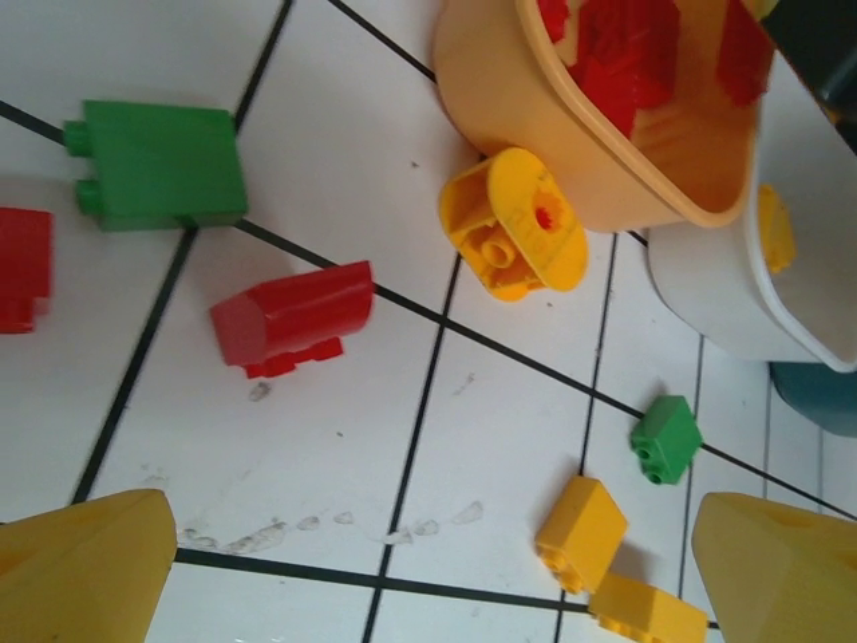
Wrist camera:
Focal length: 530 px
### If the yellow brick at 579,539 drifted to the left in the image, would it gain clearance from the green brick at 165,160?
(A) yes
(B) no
(B)

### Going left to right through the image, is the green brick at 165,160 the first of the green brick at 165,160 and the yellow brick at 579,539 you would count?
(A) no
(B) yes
(B)

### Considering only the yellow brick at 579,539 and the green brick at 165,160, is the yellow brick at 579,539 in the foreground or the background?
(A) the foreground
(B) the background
(B)

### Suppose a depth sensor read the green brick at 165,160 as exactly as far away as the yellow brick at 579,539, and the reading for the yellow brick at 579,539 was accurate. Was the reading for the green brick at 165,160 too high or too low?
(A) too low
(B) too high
(B)

